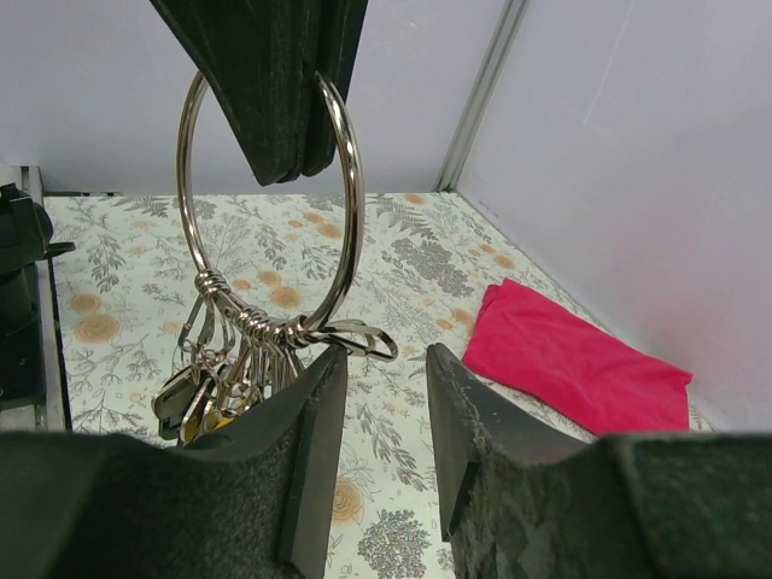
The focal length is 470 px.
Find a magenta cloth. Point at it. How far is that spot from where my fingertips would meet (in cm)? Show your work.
Where the fingertips would meet: pixel (388, 354), depth ≈ 14.9 cm
Magenta cloth: pixel (532, 346), depth ≈ 61.2 cm
Ahead = object depth − fingertip depth = 61.2 − 14.9 = 46.3 cm
Right of the fingertips ≈ 18.5 cm
Down from the fingertips ≈ 4.9 cm
Total distance = √(ahead² + right² + down²) = √(46.3² + 18.5² + 4.9²) = 50.1 cm
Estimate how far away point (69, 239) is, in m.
0.55
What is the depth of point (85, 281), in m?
0.51
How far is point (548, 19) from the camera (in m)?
0.79
